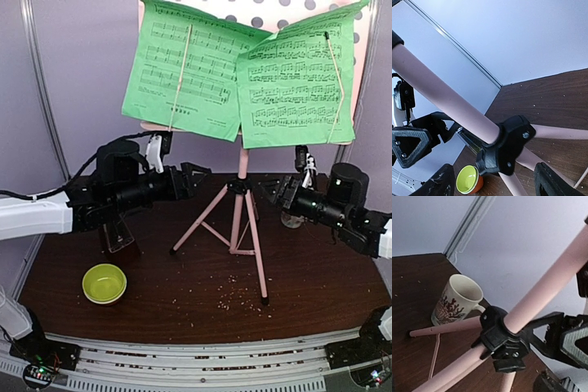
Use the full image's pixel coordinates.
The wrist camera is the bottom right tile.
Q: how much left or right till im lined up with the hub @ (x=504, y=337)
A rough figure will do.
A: 0.03 metres to the right
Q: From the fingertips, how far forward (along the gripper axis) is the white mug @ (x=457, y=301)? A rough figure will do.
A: 0.33 metres
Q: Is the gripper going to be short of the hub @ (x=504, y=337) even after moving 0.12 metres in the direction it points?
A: no
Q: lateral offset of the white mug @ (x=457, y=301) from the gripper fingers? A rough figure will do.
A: 0.02 metres to the left
